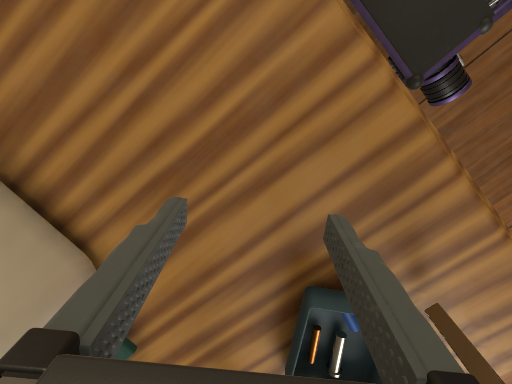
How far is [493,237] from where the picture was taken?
36.2 centimetres

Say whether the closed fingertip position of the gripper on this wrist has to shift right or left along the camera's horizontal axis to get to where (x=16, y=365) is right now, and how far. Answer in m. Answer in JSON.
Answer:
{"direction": "left", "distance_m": 0.051}

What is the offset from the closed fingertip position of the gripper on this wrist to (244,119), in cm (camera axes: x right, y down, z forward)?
(-1.4, -10.1, 16.6)

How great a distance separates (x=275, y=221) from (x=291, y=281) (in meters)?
0.093

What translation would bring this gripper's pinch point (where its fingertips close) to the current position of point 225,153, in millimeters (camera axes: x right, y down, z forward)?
(-37, -63, 180)

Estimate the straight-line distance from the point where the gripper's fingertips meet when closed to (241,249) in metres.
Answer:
0.228

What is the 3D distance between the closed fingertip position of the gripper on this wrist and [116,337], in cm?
9.7

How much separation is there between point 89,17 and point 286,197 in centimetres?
29.8

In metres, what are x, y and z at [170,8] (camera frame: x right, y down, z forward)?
(-0.091, -0.195, 0.303)

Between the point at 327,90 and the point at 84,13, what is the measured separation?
27.7 centimetres

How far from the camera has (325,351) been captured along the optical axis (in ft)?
1.399

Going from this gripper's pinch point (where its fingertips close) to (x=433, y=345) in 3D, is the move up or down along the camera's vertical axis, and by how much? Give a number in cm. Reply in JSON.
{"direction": "down", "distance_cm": 2.8}

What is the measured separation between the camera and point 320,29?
0.302 m

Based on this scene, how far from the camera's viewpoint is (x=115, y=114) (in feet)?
1.116

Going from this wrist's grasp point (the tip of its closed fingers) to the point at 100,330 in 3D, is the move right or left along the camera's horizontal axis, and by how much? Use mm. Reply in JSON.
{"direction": "left", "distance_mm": 41}

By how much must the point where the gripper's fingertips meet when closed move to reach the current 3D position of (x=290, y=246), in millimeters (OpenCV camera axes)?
(46, 57, 213)

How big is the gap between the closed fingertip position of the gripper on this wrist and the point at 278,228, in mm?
210

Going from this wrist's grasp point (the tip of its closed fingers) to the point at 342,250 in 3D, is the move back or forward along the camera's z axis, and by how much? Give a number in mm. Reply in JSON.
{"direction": "back", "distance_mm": 34}

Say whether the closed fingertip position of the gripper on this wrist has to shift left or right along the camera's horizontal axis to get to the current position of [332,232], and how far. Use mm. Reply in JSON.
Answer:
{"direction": "right", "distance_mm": 40}

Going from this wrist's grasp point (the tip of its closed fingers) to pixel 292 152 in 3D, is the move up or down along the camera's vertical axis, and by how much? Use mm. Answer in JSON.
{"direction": "up", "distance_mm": 63}
